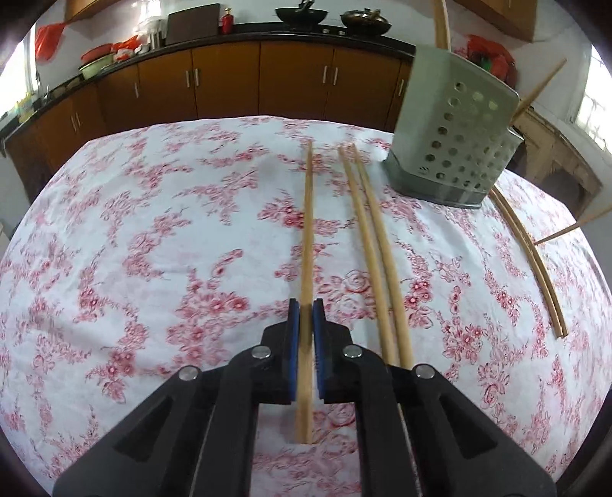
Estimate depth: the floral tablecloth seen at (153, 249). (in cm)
14.3cm
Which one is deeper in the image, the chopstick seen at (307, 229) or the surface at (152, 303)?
the chopstick seen at (307, 229)
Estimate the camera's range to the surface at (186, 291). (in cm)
12.8cm
